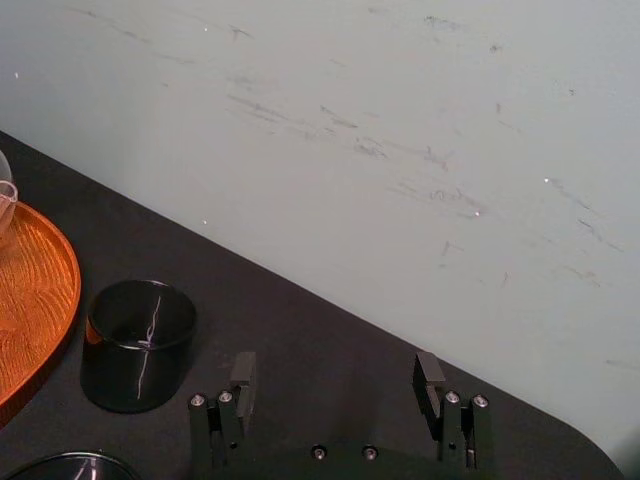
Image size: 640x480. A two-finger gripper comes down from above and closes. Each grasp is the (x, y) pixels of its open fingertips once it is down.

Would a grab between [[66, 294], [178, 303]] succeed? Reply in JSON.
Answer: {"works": false, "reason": "slips"}

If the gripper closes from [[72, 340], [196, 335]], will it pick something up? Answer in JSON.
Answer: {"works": true}

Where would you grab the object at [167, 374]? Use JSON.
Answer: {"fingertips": [[65, 338], [205, 349]]}

